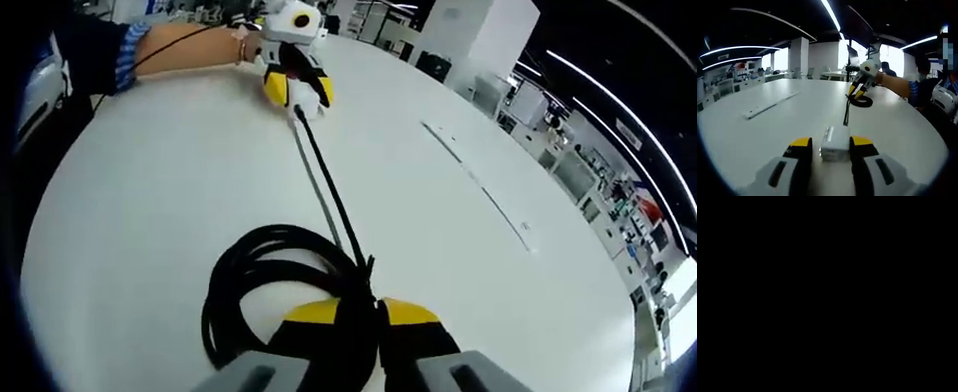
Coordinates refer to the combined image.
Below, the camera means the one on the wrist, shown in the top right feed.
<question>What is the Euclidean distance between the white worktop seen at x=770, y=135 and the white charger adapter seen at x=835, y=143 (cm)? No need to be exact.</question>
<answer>roughly 13 centimetres</answer>
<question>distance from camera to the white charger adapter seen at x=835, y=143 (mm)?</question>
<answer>roughly 91 millimetres</answer>
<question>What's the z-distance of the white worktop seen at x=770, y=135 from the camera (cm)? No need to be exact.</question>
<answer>roughly 13 centimetres</answer>
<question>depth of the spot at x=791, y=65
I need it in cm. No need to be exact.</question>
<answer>roughly 421 centimetres</answer>
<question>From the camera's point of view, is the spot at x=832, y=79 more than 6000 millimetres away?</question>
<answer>nope</answer>
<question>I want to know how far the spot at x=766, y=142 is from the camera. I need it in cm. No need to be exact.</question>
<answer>roughly 11 centimetres</answer>
